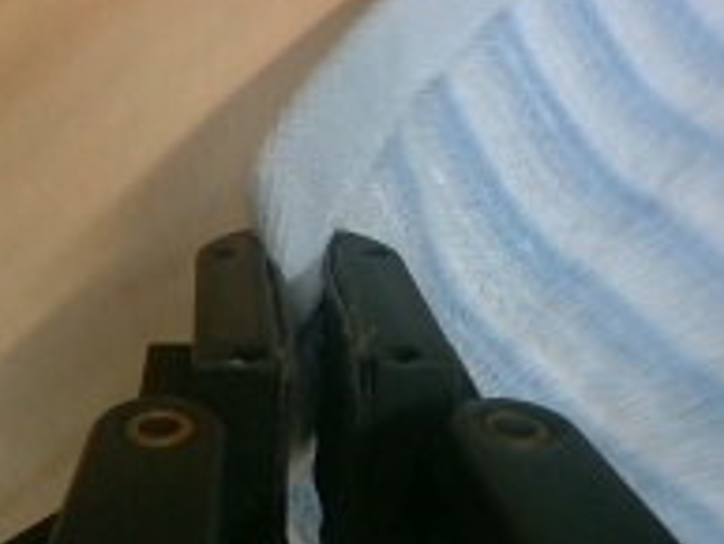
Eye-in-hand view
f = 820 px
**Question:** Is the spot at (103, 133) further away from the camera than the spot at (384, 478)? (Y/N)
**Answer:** Y

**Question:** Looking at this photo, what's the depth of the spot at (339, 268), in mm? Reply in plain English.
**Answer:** 104 mm or so.

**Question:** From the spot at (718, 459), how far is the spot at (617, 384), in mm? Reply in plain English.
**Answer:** Close to 17 mm.

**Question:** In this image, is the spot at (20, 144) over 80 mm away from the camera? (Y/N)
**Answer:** Y

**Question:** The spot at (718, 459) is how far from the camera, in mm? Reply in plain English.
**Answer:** Somewhere near 133 mm.

